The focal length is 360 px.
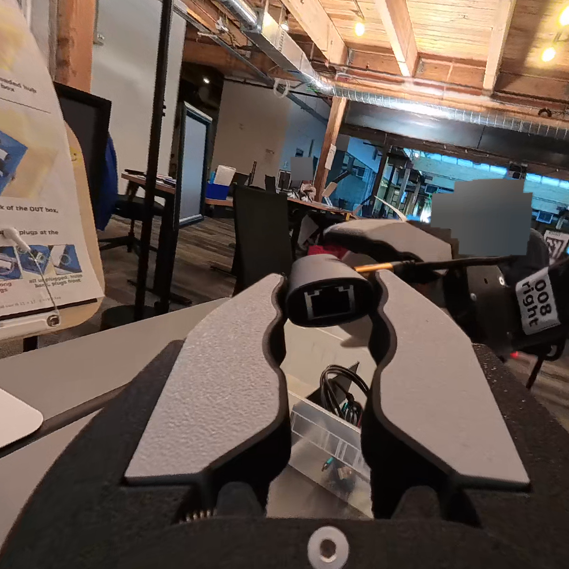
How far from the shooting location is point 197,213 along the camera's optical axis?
1.181 meters

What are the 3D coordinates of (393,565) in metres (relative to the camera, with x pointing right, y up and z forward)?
(0.015, -0.038, 0.044)

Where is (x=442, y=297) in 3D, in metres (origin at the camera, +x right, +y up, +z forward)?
(0.110, -0.010, 0.230)

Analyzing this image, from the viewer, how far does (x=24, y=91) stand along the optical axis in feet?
1.324

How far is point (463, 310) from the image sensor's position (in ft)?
0.715

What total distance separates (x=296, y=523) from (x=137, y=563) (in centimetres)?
2.1

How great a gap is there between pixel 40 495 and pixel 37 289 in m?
0.382

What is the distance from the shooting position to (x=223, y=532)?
0.167 feet

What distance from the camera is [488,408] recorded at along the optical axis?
0.225 ft

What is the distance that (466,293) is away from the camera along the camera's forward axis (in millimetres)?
218

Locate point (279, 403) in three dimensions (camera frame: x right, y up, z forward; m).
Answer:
(0.000, -0.026, 0.075)

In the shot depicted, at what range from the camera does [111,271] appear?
10.363 ft

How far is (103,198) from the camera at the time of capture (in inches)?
120.67

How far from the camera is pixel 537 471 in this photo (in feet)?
0.184
